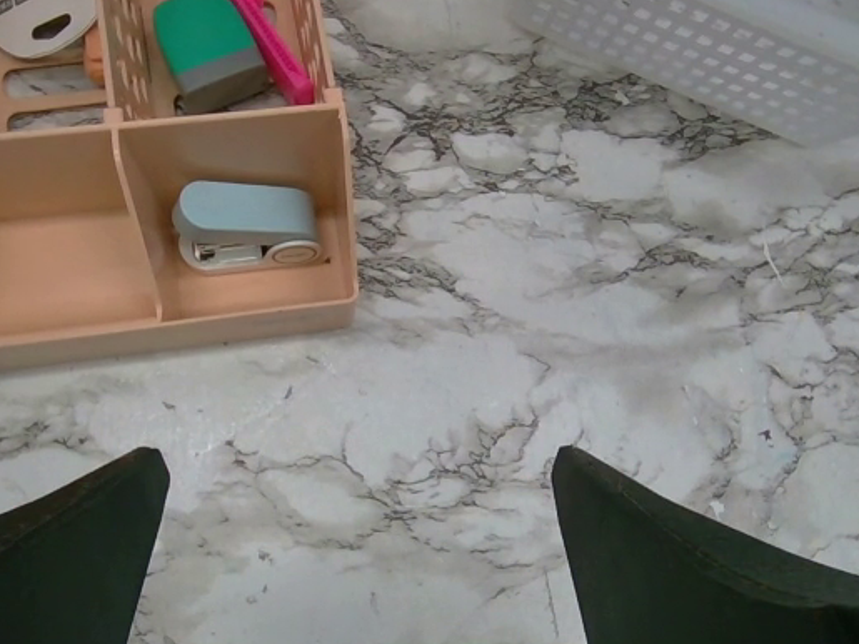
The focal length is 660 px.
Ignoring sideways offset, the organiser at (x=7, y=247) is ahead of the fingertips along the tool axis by 14.4 cm.
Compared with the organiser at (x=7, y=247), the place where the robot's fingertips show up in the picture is lower.
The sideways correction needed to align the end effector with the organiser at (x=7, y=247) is 15.9 cm to the left.
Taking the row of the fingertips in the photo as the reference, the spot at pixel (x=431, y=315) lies above it.
